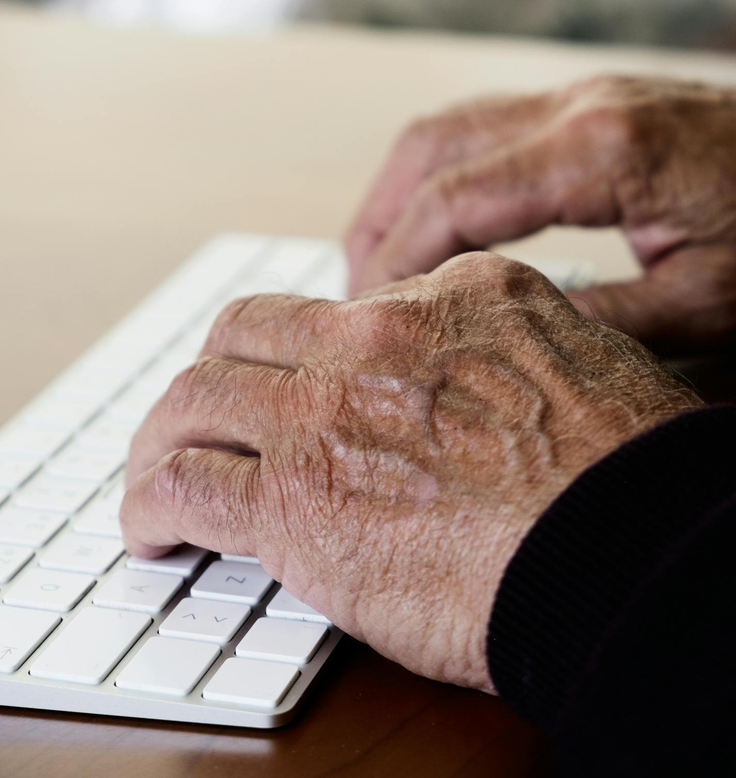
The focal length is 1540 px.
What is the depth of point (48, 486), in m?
0.351
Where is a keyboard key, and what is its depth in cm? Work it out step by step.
Position in the image: (89, 646)
Endpoints: (35, 676), (149, 617)
Span in pixels = √((149 - 35)² + (676 - 617)²) = 128 px
Actual span ≈ 2.5 cm
Depth = focal length · actual span / span in pixels = 1540 · 2.5 / 128 = 30.1 cm
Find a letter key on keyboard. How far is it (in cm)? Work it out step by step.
Position in the image: (232, 582)
Endpoints: (195, 583), (272, 582)
Span in pixels = √((272 - 195)² + (583 - 582)²) = 77 px
Actual span ≈ 1.6 cm
Depth = focal length · actual span / span in pixels = 1540 · 1.6 / 77 = 32.0 cm
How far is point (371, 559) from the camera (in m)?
0.294
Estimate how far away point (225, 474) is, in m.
0.314
